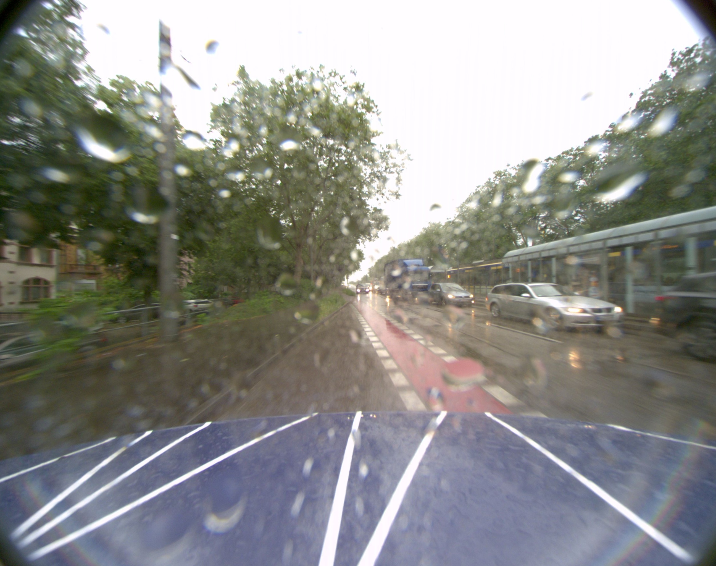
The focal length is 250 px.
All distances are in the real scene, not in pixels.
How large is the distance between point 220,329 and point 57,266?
2905 cm

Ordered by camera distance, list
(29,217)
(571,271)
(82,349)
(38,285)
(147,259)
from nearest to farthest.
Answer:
(82,349), (571,271), (29,217), (147,259), (38,285)

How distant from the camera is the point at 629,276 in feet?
27.2

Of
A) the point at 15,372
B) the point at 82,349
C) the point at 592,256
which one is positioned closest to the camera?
the point at 82,349

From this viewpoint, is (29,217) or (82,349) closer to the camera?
(82,349)

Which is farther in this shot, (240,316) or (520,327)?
(240,316)

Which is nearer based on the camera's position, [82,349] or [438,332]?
[82,349]

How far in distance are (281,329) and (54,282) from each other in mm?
30866

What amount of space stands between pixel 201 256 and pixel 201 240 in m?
3.88

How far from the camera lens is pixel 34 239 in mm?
12471

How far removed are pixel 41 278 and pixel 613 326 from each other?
1568 inches

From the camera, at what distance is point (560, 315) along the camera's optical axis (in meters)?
7.07

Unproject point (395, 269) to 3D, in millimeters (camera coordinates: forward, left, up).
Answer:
(25119, -3658, 1597)

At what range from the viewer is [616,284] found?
8.44m

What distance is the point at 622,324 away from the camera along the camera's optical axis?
659cm

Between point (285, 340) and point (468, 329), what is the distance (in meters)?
5.97

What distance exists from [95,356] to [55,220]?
38.1 ft

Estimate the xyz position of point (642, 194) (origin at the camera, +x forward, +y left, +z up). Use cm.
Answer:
(3178, -3584, 1147)

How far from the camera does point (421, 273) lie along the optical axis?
2184cm

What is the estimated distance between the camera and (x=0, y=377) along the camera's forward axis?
5522 millimetres

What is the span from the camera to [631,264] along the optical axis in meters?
7.83

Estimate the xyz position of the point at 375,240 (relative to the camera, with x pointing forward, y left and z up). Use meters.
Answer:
(30.82, -1.99, 5.60)

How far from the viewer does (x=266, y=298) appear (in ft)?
48.5
